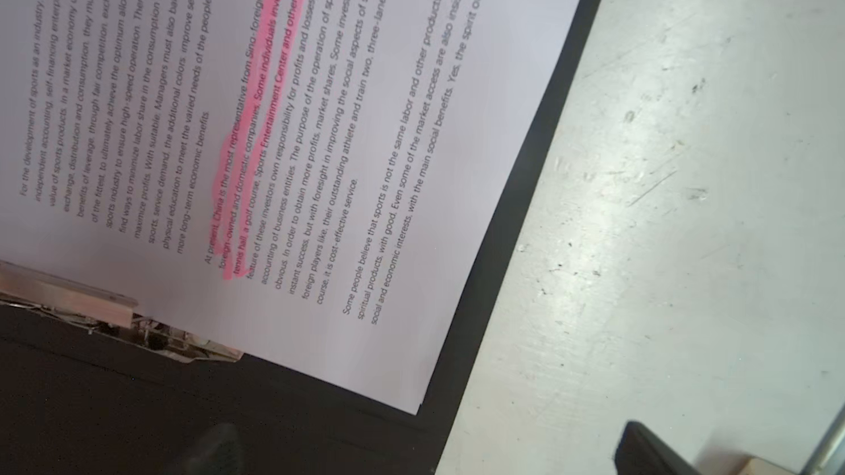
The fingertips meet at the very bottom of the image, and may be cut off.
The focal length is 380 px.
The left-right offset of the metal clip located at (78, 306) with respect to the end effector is sixteen centimetres left.
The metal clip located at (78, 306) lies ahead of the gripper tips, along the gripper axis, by eight centimetres.
